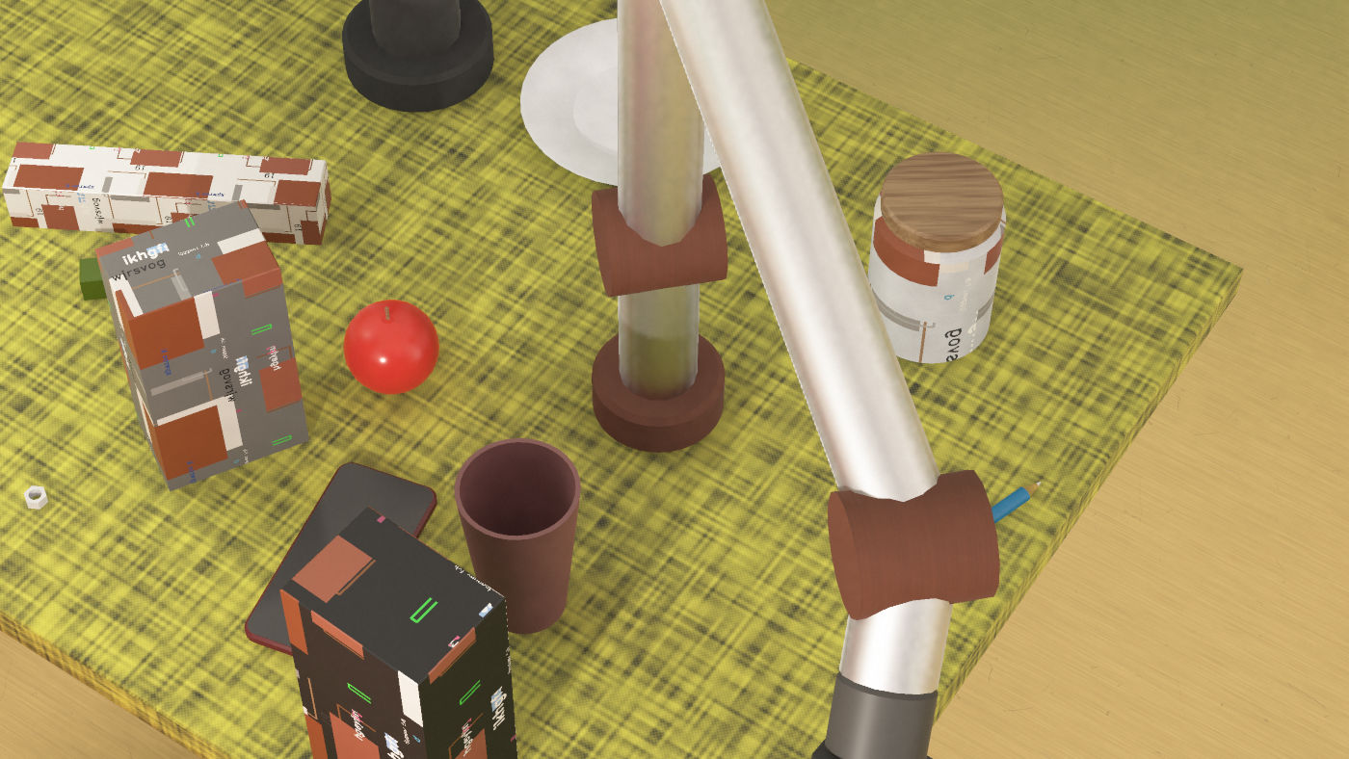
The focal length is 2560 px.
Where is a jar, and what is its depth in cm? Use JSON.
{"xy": [937, 254], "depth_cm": 160.9}
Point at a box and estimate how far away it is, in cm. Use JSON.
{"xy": [205, 343], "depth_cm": 153.6}
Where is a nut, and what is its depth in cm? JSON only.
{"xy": [33, 493], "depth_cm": 161.7}
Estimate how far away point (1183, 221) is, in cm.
260.9
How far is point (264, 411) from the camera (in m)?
1.607
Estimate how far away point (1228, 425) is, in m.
2.444
